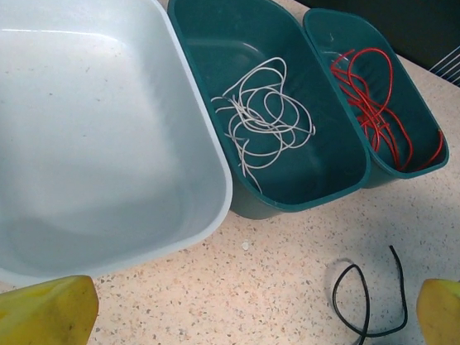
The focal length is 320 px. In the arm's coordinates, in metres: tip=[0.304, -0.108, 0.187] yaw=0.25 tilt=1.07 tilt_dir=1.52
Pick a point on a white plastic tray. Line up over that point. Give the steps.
White plastic tray: pixel (108, 178)
Where the gripper would land: (137, 331)
Error right in the image ~ -0.045 m
Error up in the image ~ 0.112 m
Image right, in the arm's axes = (cos(yaw), sin(yaw)) = (cos(0.25), sin(0.25)) = (0.969, 0.247)
Image up, in the arm's axes = (-sin(yaw), cos(yaw)) = (-0.247, 0.969)
Move = error right * image right + error up * image up = -0.045 * (0.969, 0.247) + 0.112 * (-0.247, 0.969) = (-0.071, 0.097) m
Goal = tip + move = (0.304, -0.108) + (-0.071, 0.097) = (0.233, -0.011) m
Length of the move = sqrt((-0.071)**2 + 0.097**2) = 0.120 m
Lined up before the move (within 0.02 m)? 0.120 >= 0.02, so no
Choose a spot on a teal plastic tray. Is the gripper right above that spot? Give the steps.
Teal plastic tray: pixel (230, 31)
Where the gripper would land: (137, 331)
Error right in the image ~ 0.041 m
Error up in the image ~ 0.324 m
Image right, in the arm's axes = (cos(yaw), sin(yaw)) = (cos(0.25), sin(0.25)) = (0.969, 0.247)
Image up, in the arm's axes = (-sin(yaw), cos(yaw)) = (-0.247, 0.969)
Move = error right * image right + error up * image up = 0.041 * (0.969, 0.247) + 0.324 * (-0.247, 0.969) = (-0.040, 0.324) m
Goal = tip + move = (0.304, -0.108) + (-0.040, 0.324) = (0.264, 0.216) m
Length of the move = sqrt((-0.040)**2 + 0.324**2) = 0.326 m
Lined up (within 0.02 m)? 0.326 >= 0.02, so no
